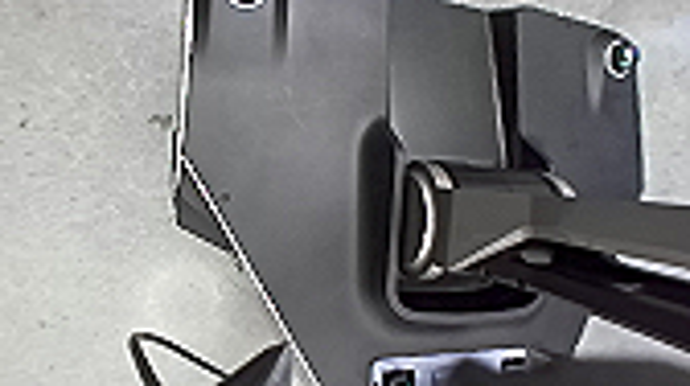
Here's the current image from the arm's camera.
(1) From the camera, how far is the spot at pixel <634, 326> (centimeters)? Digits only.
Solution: 21.2
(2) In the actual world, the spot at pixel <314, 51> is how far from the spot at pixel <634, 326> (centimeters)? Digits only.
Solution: 37.8
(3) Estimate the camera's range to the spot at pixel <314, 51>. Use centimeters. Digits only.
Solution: 42.6
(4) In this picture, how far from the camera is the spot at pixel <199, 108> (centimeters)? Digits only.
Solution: 38.7
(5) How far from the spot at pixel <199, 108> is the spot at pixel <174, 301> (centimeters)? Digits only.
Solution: 45.4
